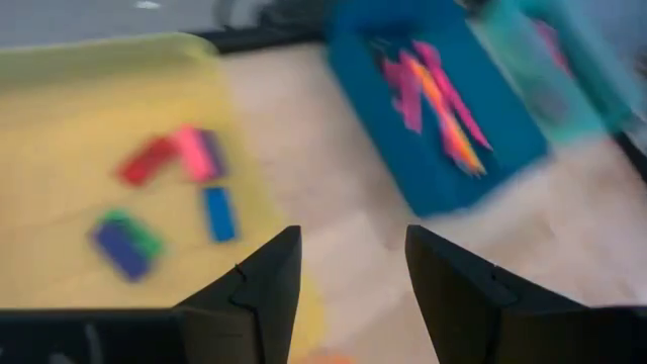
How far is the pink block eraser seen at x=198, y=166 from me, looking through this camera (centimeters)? I'd estimate 28.3 centimeters.
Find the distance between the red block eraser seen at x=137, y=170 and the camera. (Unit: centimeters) 26.8 centimeters, roughly.
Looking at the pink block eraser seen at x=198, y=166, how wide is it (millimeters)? The pink block eraser seen at x=198, y=166: about 21 millimeters.
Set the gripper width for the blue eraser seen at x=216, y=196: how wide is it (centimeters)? About 2.1 centimeters, judging by the image.
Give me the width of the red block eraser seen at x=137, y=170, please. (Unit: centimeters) 2.1 centimeters or so.
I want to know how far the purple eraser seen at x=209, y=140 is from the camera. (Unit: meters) Somewhere near 0.301 meters.
